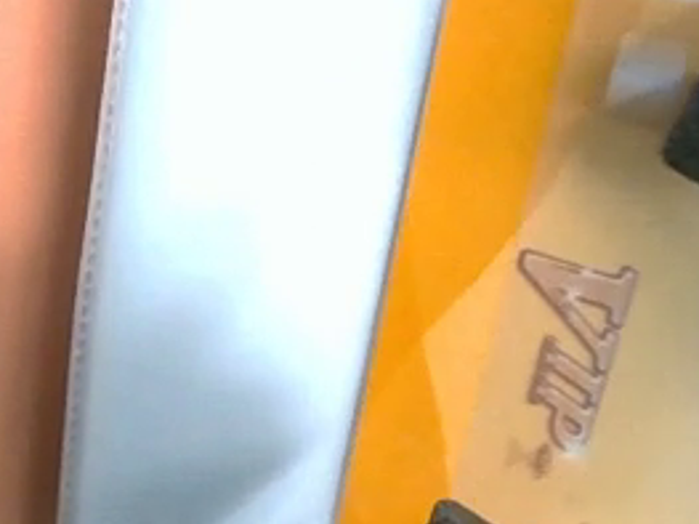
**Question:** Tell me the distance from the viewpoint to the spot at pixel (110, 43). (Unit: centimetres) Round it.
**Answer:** 13 cm, roughly.

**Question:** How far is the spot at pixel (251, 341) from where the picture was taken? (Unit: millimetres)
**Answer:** That's 151 mm.

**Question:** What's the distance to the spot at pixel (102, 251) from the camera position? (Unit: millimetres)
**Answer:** Roughly 133 mm from the viewpoint.

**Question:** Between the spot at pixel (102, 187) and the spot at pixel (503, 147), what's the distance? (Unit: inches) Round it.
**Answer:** 2 in

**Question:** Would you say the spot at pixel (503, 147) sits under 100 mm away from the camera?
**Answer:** no

